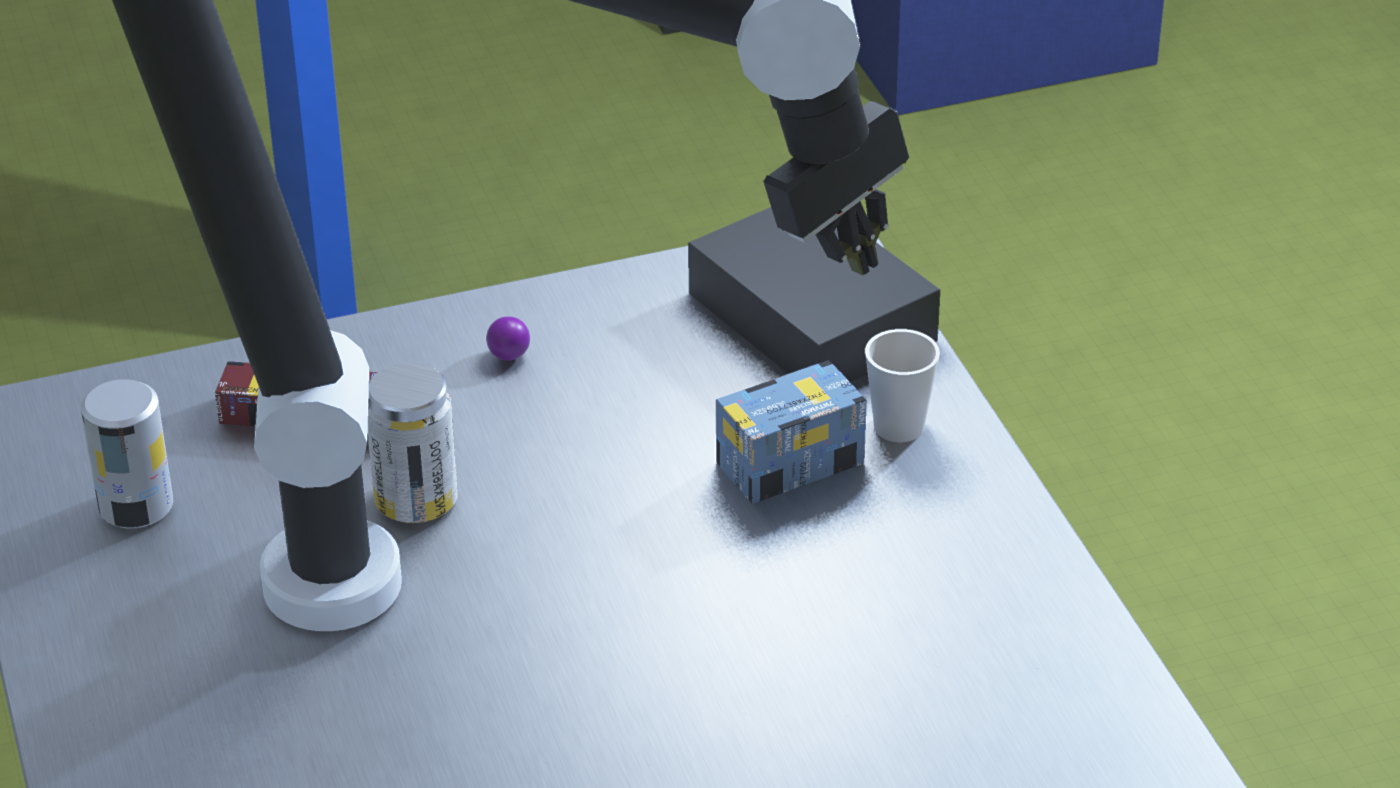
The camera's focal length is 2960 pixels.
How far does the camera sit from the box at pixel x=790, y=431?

About 2.60 m.

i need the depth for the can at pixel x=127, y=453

Approximately 2.55 m.

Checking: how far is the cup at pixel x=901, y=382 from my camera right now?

Approximately 2.64 m.

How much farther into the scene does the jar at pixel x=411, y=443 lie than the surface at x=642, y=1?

Depth difference is 0.38 m.

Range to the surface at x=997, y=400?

Its depth is about 4.11 m.

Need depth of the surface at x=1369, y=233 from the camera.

Roughly 4.42 m from the viewpoint.

